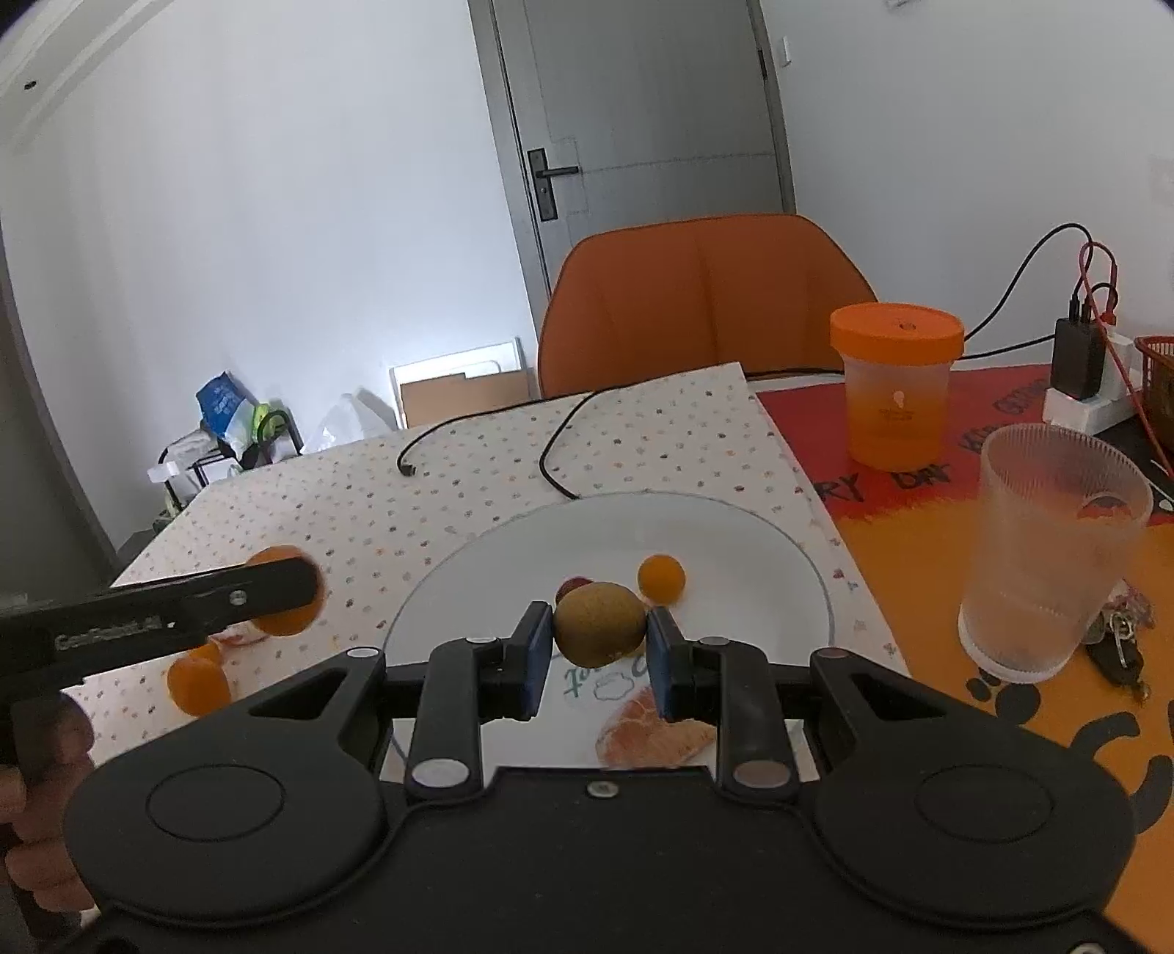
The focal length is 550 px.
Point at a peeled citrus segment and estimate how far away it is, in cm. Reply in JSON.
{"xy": [650, 734], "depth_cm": 19.8}
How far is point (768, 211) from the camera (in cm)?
151.7
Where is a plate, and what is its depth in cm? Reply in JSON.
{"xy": [734, 529], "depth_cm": 28.4}
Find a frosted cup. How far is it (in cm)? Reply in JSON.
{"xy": [1049, 551], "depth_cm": 15.5}
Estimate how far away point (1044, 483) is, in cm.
19.3
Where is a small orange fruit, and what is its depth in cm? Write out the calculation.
Position in the image: (660, 577)
Edge pixels: (637, 576), (685, 584)
Span in the image = sqrt((685 - 637)**2 + (584 - 576)**2) = 49 px
True span ~ 2.5 cm
Depth = focal length * true span / span in the image = 550 * 2.5 / 49 = 28.1 cm
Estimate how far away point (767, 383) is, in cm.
54.2
